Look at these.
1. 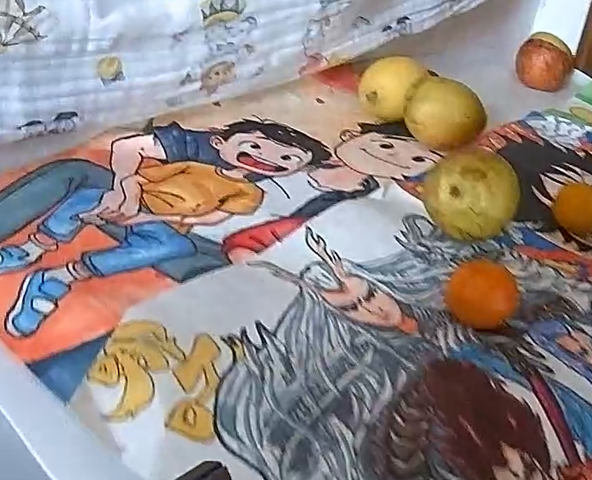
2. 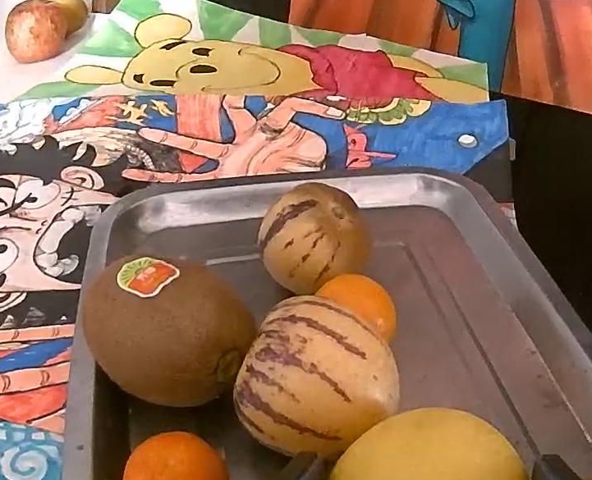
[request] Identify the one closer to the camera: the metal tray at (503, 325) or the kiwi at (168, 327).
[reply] The kiwi is closer.
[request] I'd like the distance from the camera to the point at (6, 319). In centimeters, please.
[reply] The depth is 24.6 centimeters.
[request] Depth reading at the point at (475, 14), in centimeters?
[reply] Depth: 74.1 centimeters.
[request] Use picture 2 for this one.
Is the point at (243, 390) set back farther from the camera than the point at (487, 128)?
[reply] No
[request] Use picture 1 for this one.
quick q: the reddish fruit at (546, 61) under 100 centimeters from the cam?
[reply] Yes
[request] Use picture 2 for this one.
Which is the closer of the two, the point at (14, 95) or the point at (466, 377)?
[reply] It looks like the point at (466, 377) is nearer.
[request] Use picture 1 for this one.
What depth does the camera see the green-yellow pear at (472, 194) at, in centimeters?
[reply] Depth: 30.1 centimeters.
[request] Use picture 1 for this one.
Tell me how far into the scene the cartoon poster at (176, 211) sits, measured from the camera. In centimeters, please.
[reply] 32.4 centimeters or so.
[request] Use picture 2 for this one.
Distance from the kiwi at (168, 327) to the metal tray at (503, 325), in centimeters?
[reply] My estimate is 14.2 centimeters.
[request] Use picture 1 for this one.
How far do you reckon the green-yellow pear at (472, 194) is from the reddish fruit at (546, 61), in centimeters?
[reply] roughly 41.1 centimeters
